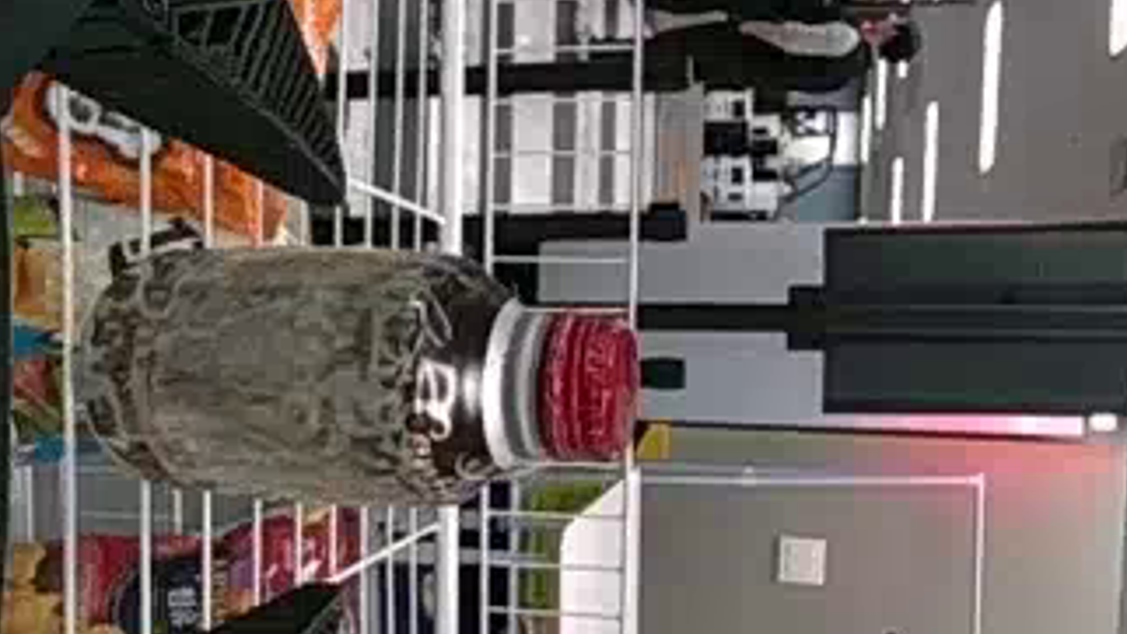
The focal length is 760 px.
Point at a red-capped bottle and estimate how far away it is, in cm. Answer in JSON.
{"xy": [337, 376], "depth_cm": 15.9}
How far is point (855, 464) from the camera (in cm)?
202.2
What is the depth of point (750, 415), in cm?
208.2
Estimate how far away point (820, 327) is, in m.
1.274
